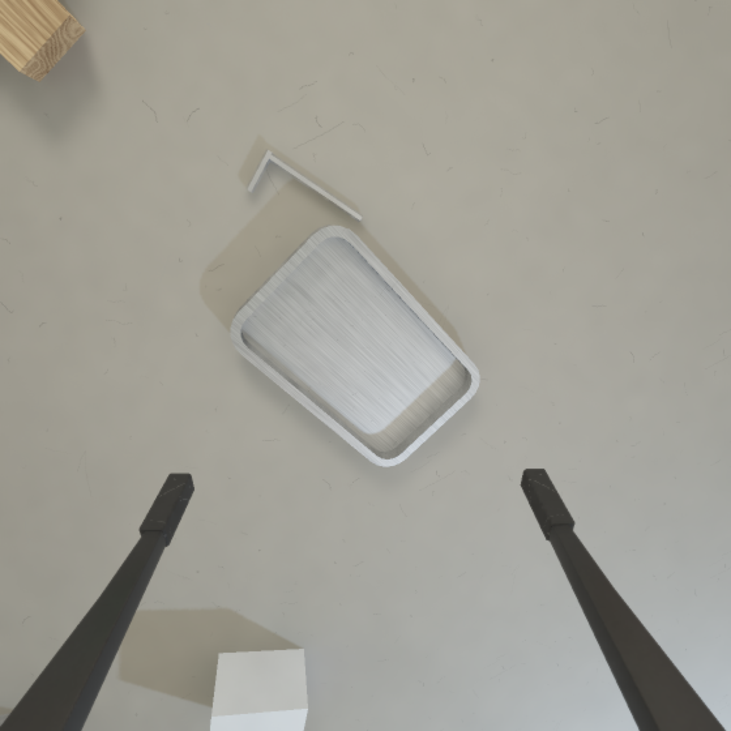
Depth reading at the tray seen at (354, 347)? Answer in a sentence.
Relative to the camera, the tray seen at (354, 347) sits at a depth of 0.238 metres.
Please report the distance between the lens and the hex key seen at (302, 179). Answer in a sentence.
The estimated depth of the hex key seen at (302, 179) from the camera is 0.204 metres.
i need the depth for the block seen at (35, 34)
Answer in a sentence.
The block seen at (35, 34) lies at roughly 0.159 metres from the camera.
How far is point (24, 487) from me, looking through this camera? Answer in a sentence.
The estimated depth of point (24, 487) from the camera is 0.232 metres.
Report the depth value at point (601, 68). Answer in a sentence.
From the viewpoint of this photo, point (601, 68) is 0.217 metres away.
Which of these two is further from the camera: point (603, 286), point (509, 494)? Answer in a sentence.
Depth comparison of point (603, 286) and point (509, 494): the farther is point (509, 494).
